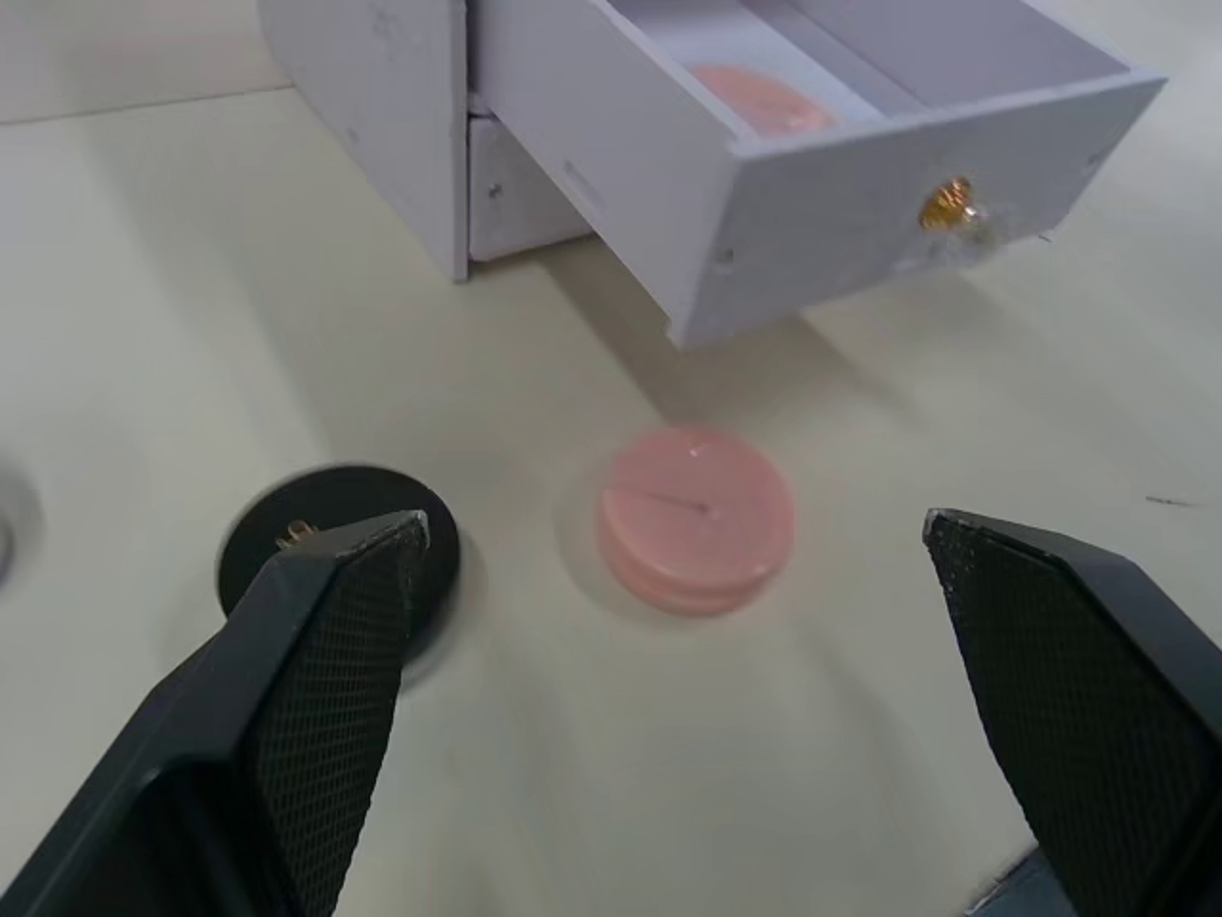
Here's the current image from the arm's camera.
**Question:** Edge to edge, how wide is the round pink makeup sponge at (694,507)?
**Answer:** 0.054 m

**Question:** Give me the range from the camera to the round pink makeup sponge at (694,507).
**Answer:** 0.209 m

